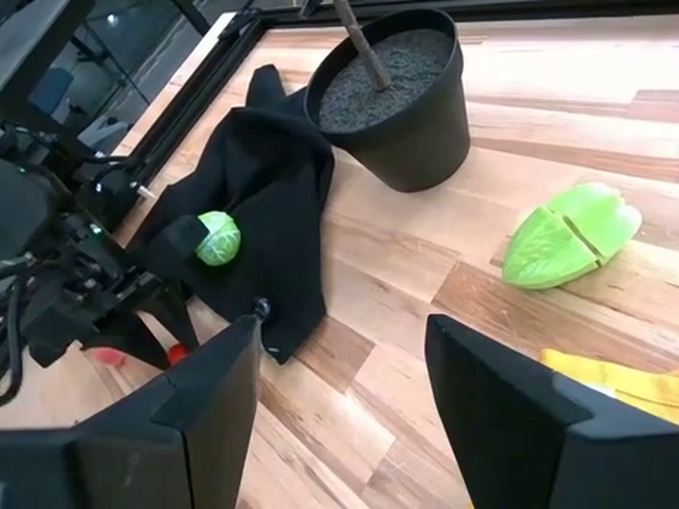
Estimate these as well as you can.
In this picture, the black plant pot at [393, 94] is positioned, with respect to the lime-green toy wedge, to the left.
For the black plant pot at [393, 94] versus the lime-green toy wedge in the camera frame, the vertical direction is up.
